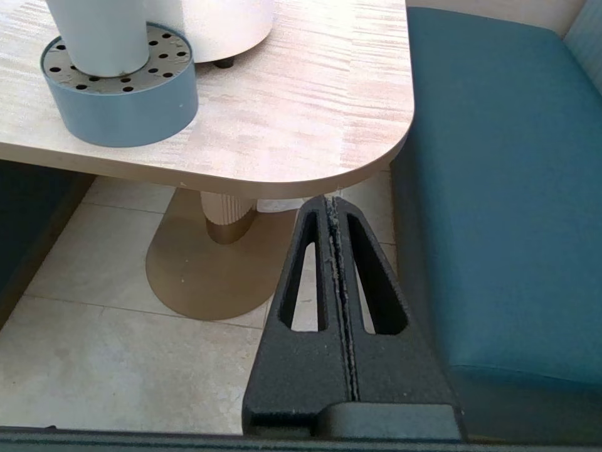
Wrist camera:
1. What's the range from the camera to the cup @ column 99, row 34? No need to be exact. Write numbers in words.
Twenty-nine centimetres.
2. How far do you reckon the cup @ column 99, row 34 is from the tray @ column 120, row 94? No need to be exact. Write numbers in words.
Four centimetres.
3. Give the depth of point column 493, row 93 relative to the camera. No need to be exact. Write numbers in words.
One hundred three centimetres.
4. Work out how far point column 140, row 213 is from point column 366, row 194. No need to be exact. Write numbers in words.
Seventy-two centimetres.
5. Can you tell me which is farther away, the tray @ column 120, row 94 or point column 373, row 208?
Point column 373, row 208.
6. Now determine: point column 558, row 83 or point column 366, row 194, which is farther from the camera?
Point column 366, row 194.
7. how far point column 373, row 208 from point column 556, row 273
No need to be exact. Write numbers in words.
Sixty-six centimetres.
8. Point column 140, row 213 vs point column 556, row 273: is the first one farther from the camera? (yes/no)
Yes.
